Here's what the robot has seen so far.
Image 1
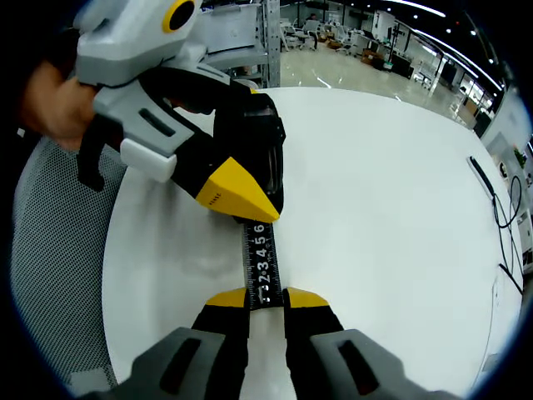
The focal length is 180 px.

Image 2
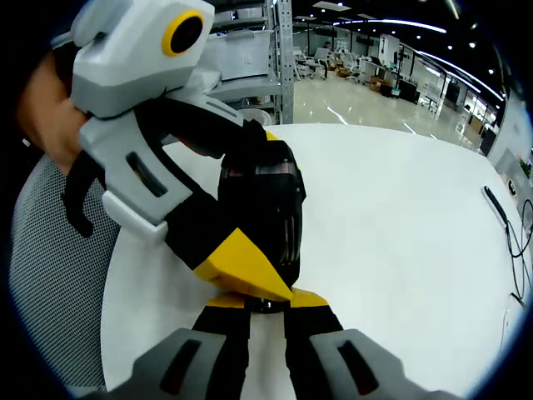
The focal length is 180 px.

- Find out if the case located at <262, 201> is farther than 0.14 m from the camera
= Nope.
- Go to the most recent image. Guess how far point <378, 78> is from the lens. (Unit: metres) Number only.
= 2.741
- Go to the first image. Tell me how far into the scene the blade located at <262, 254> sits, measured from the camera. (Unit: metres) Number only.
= 0.125
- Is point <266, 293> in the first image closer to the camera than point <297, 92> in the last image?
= Yep.
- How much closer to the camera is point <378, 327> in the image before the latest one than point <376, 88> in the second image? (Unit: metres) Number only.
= 2.702
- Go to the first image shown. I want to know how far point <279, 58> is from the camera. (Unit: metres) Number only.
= 0.532
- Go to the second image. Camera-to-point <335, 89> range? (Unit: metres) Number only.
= 2.787
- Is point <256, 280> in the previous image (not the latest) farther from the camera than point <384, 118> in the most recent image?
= Nope.
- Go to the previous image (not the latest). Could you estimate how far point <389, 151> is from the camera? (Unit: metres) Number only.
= 0.193
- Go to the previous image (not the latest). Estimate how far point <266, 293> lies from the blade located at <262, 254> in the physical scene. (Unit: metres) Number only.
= 0.029
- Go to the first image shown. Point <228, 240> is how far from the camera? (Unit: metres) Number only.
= 0.148
